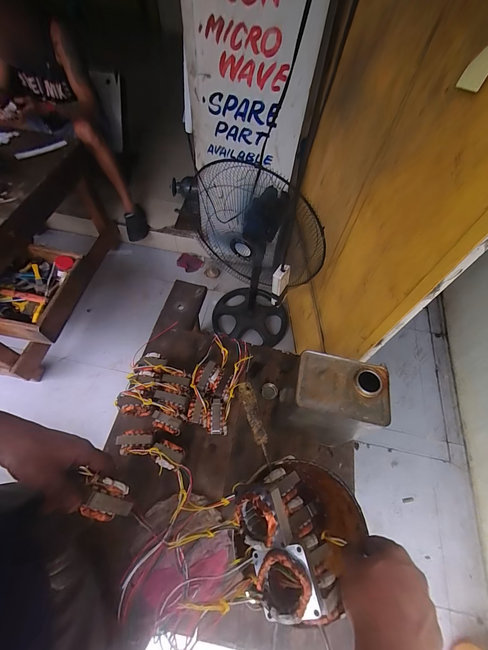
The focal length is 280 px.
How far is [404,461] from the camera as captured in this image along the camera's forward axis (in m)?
1.31

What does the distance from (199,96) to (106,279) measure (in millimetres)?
1171

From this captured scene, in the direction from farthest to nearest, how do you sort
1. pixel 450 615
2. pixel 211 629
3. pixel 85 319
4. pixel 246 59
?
pixel 85 319 > pixel 450 615 > pixel 246 59 > pixel 211 629

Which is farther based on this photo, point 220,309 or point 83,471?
point 220,309

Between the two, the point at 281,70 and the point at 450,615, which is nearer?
the point at 281,70

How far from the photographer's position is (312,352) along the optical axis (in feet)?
1.70

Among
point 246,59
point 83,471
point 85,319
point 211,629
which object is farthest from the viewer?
point 85,319

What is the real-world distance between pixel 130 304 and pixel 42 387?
23.57 inches

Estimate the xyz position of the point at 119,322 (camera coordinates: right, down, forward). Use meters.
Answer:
(-0.703, -0.014, 1.601)

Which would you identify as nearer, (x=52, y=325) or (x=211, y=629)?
(x=211, y=629)

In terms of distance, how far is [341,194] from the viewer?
891 mm

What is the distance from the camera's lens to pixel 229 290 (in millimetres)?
1761

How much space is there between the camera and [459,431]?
140.1 centimetres

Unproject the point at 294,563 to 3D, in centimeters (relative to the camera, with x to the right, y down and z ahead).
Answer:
(6.4, 30.3, 36.0)

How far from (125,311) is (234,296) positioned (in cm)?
64.4

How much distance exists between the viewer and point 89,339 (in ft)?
5.06

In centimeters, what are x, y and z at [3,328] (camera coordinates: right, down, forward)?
(-85.8, 1.2, 101.2)

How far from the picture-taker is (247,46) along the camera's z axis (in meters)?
0.88

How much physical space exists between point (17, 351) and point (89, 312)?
1.462 feet

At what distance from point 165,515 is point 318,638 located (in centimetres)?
34.6

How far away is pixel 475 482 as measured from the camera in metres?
1.28

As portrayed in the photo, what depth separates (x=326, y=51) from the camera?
2.925 feet

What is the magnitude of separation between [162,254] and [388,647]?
1.93 metres
